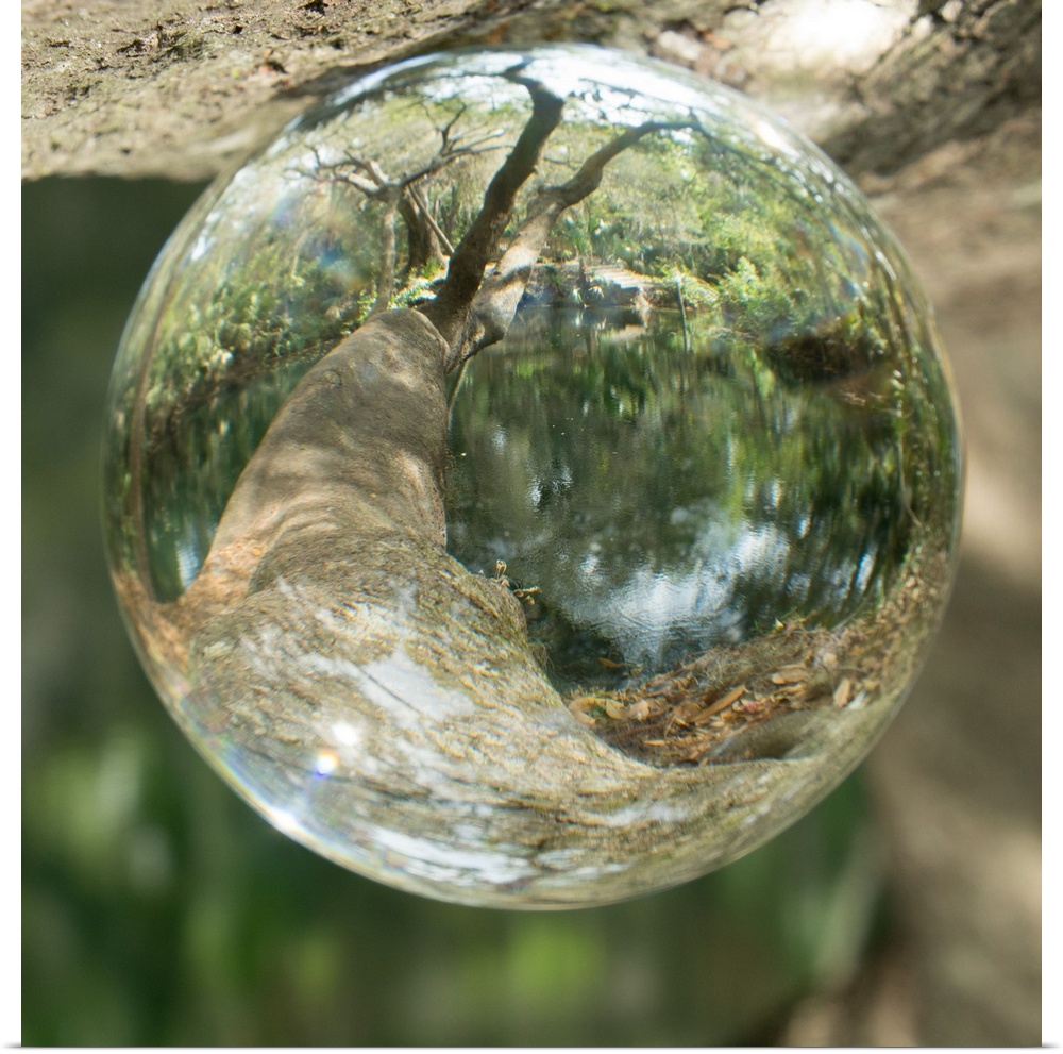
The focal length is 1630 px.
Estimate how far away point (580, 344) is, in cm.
14.3
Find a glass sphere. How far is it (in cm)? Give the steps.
Location: (532, 480)
Edge pixels: (487, 901), (576, 46)
Size in pixels = √((576 - 487)² + (901 - 46)²) = 860 px
True size ≈ 8.0 cm
Distance from the camera = focal length × true size / size in pixels = 1630 × 8.0 / 860 = 15.2 cm
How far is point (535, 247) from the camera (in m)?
0.144
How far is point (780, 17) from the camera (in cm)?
18.5
